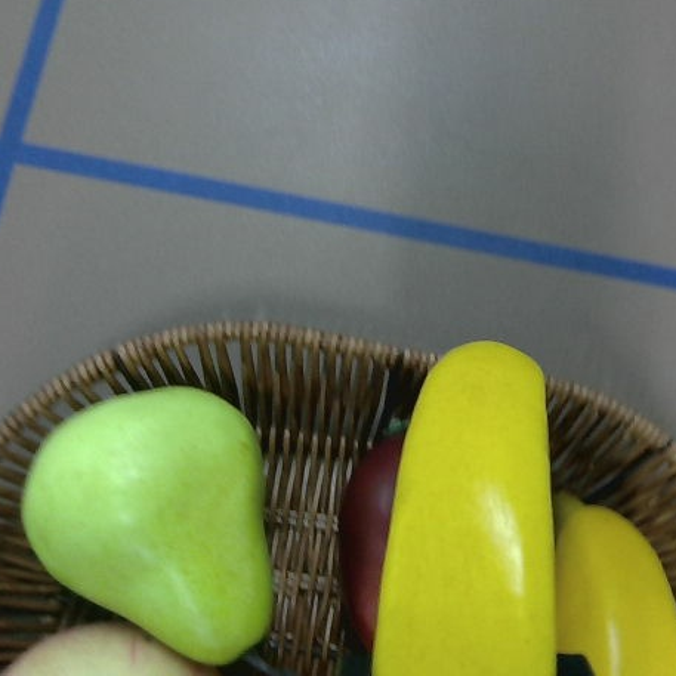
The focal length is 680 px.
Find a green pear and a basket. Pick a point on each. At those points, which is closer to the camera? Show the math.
Green pear: pixel (150, 514), depth ~ 20.6 cm
Basket: pixel (298, 360), depth ~ 25.5 cm
Depths: 20.6 < 25.5
Answer: green pear
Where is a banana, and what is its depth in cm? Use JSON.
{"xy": [468, 530], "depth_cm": 15.1}
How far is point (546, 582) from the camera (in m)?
0.147
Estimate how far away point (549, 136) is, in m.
0.320
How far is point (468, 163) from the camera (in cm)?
31.3
